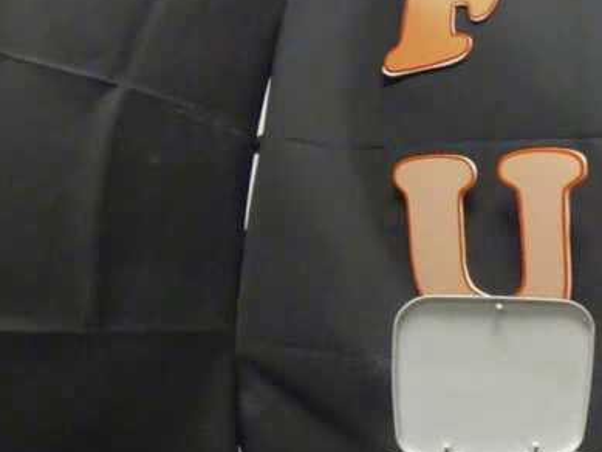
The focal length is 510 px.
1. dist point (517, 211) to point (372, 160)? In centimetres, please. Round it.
32 centimetres
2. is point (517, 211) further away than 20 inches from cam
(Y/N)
Y
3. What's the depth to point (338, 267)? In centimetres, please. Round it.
93 centimetres
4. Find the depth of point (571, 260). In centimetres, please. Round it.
64 centimetres
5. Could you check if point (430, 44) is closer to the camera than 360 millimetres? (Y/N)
N
